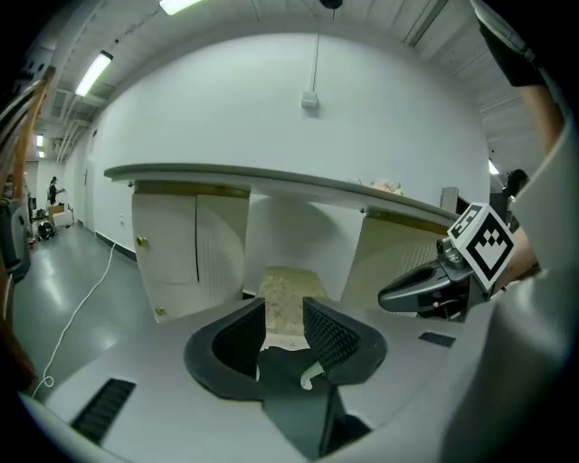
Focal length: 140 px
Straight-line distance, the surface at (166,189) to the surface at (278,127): 61.0 cm.
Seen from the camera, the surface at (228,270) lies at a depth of 38.6 cm.
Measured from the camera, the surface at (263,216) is 75.0 cm away.
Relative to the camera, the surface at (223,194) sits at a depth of 32.1 cm.
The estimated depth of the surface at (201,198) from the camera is 27.9 cm.
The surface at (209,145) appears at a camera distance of 63.1 cm.
